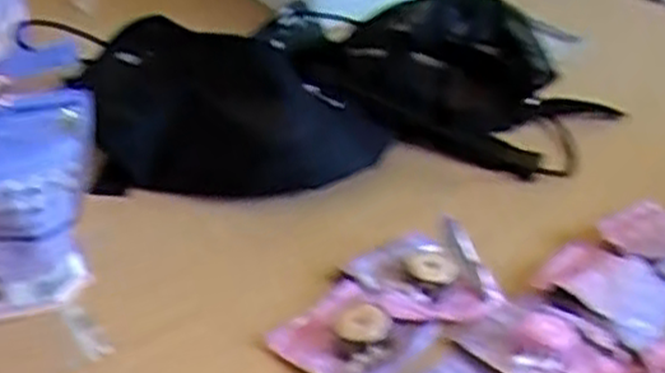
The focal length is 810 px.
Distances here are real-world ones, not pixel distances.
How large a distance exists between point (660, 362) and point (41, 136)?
15.69 inches

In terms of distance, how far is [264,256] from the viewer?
1.948 ft

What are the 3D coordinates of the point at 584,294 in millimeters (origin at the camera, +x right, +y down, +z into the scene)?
(165, 71, 533)

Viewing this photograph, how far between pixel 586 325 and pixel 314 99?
269 millimetres

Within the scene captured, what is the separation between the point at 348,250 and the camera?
60.7 centimetres

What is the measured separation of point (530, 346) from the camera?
19.48 inches

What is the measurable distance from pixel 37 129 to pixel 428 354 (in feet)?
0.90

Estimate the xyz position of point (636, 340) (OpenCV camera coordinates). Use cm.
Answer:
(18.9, 9.6, 50.6)

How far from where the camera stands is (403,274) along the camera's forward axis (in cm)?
54.3

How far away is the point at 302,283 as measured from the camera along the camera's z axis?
584 millimetres

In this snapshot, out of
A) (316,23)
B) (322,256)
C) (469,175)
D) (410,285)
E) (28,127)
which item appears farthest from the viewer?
(316,23)

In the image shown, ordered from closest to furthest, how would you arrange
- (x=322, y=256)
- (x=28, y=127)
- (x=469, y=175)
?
(x=28, y=127)
(x=322, y=256)
(x=469, y=175)

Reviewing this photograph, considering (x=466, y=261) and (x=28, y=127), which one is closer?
(x=28, y=127)

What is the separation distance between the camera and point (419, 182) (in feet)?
2.18

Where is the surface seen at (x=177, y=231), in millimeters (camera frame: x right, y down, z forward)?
(-118, 34, 610)

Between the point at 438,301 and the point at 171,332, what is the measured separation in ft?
0.58

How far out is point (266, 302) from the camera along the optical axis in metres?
0.56

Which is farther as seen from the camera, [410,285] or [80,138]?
[410,285]

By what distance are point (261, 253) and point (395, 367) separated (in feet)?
0.51

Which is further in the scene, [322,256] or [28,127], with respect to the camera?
[322,256]

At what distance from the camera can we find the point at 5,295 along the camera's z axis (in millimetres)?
506

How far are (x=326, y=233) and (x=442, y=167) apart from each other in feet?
0.42

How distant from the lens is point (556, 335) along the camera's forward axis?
0.49 m
